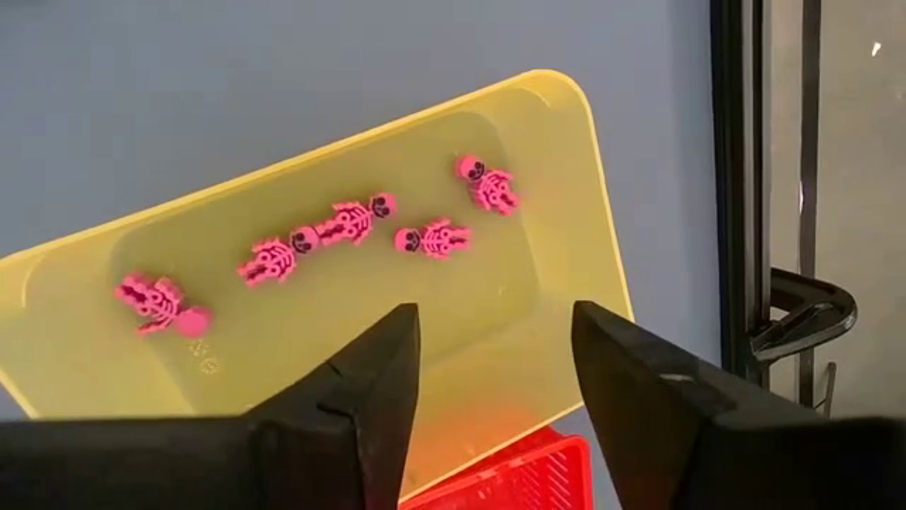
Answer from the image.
**Does a move to the right take the gripper away from the red basket seen at x=532, y=476? Format: JSON**
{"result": false}

**To reach the red basket seen at x=532, y=476, which vertical direction in the picture must the yellow tray seen at x=496, y=296 travel? Format: JSON**
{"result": "down"}

**Would you say the yellow tray seen at x=496, y=296 sits to the left of the claw? Format: JSON**
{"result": false}

